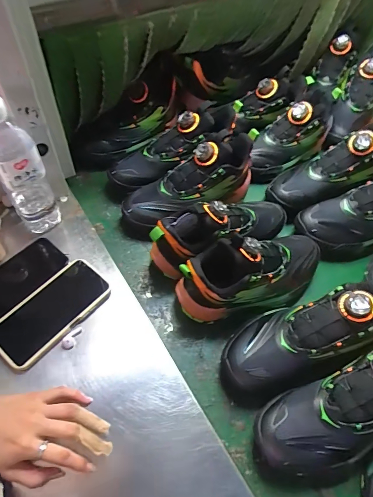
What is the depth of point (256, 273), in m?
0.446
